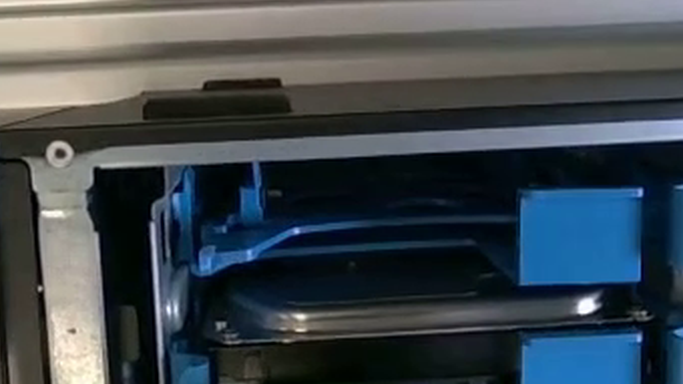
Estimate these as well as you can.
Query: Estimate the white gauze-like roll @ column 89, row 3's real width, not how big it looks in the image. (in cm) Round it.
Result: I don't see the white gauze-like roll anywhere in the frame.
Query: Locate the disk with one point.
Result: column 404, row 298
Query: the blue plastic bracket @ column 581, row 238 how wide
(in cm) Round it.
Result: 3 cm
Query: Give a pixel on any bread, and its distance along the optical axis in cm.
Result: I'd need a view that shows the bread, and this one doesn't.
